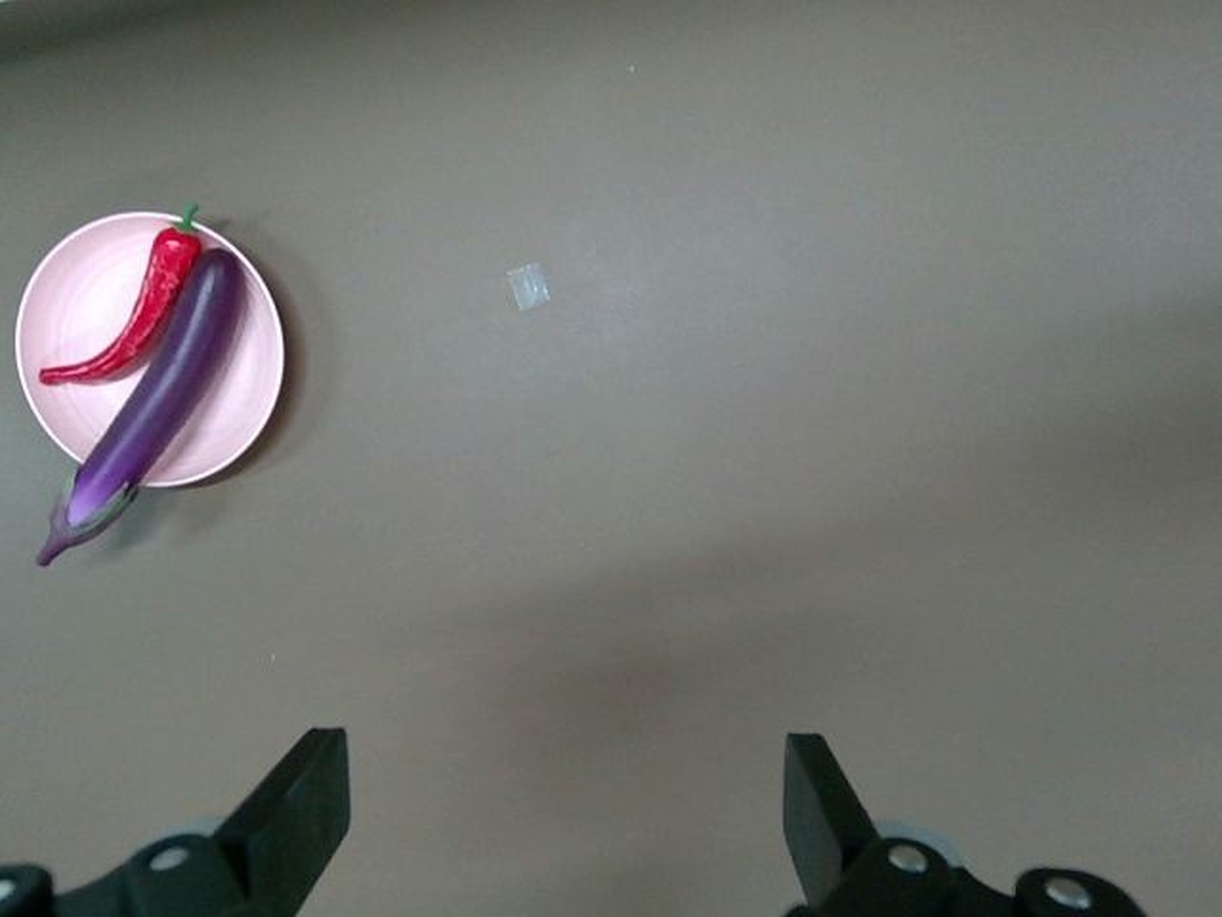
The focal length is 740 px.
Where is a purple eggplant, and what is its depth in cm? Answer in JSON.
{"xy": [188, 358], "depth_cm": 51.6}
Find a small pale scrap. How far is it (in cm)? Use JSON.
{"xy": [527, 281], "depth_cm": 54.7}
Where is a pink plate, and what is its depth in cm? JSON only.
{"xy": [83, 287], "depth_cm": 54.7}
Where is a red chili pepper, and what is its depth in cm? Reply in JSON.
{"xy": [176, 247], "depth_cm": 51.3}
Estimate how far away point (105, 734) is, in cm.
58.7
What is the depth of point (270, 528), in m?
0.569
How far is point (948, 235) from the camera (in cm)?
53.2
